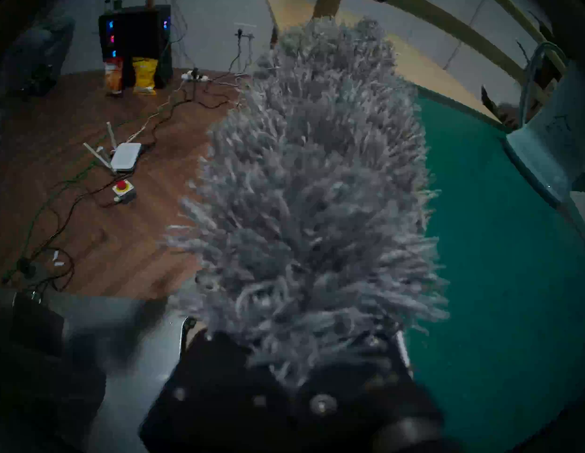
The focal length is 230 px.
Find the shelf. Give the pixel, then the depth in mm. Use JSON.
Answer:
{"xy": [497, 255], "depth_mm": 147}

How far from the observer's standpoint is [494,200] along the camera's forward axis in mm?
191

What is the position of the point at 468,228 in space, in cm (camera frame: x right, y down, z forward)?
(13.0, 0.1, 15.5)

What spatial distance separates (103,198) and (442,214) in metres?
1.250

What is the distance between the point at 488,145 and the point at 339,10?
1.258 m

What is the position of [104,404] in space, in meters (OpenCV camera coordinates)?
(-0.507, 0.481, 0.460)

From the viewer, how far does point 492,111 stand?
1006mm

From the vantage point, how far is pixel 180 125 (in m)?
1.357

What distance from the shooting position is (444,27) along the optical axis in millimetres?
239

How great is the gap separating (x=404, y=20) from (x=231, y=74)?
1.652 meters

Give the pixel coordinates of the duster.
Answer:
(311, 197)

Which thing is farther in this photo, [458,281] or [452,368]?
[458,281]

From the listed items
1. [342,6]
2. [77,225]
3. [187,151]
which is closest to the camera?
[77,225]

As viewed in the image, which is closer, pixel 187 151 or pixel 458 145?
pixel 458 145

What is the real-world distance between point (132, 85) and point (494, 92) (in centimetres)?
262.5

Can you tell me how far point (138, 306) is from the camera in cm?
64.6

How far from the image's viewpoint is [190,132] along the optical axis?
133.4 centimetres

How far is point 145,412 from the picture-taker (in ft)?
1.609

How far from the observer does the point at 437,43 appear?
151.8 centimetres
